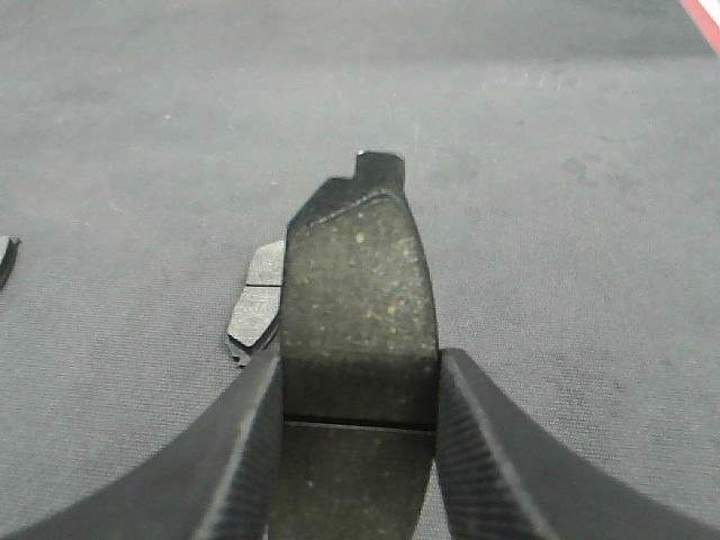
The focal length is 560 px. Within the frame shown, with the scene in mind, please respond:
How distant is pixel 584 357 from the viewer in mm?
363

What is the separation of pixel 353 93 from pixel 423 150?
0.13 meters

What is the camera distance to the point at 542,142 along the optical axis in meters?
0.54

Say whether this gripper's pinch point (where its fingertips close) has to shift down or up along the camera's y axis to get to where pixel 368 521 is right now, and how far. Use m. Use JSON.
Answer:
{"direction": "down", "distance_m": 0.030}

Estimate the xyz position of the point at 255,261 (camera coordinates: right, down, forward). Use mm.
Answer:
(-78, 7, 424)

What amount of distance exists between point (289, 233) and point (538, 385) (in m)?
0.27

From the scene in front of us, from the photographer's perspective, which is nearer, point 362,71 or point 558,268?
point 558,268

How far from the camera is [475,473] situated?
9.1 cm

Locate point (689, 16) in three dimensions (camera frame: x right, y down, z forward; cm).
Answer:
(42.5, -30.4, 72.0)

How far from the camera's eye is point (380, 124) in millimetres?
575

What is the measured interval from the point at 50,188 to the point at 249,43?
331 millimetres

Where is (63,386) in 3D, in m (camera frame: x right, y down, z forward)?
(-0.195, 0.089, 0.371)

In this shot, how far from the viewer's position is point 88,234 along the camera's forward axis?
47.6 centimetres

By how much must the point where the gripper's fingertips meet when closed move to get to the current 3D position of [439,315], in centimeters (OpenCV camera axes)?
(5.7, 1.5, 27.4)

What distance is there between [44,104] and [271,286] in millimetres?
426

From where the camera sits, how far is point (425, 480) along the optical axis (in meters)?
0.12

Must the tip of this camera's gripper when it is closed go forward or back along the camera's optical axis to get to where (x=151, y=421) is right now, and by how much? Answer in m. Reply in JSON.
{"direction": "forward", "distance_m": 0.229}

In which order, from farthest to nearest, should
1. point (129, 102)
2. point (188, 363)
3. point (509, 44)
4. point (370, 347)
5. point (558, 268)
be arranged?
point (509, 44)
point (129, 102)
point (558, 268)
point (188, 363)
point (370, 347)

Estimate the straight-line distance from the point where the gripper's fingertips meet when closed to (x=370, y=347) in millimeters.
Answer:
12

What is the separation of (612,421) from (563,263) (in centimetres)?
12.8

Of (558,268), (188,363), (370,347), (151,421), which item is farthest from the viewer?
(558,268)

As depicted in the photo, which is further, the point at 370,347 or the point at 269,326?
the point at 269,326

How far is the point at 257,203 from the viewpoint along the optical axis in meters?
0.49

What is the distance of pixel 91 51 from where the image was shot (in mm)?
738

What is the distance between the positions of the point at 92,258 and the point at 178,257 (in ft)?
0.23

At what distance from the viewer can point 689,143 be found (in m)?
0.52

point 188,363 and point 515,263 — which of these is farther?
point 515,263
